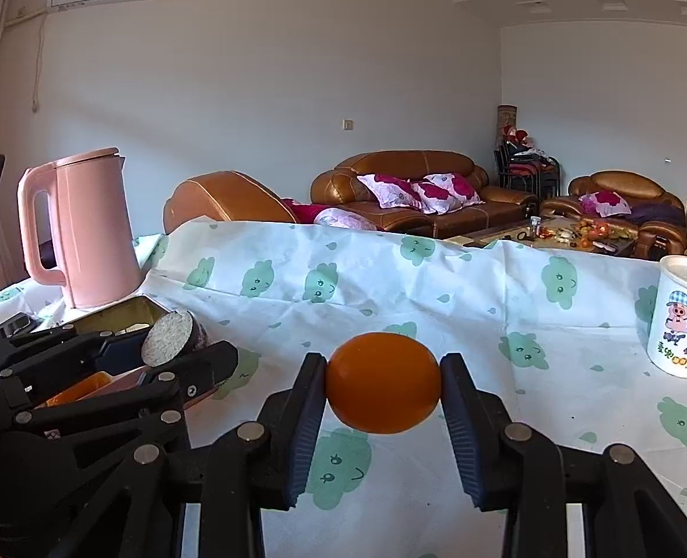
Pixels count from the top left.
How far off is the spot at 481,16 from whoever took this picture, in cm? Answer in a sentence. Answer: The distance from the camera to the spot at 481,16 is 340.1 cm.
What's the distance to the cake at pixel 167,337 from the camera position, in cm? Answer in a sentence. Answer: Along the camera's viewing axis, the cake at pixel 167,337 is 15.4 cm out.
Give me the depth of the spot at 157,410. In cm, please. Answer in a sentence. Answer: The spot at 157,410 appears at a camera distance of 10.8 cm.
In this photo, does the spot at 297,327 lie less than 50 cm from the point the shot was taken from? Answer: yes
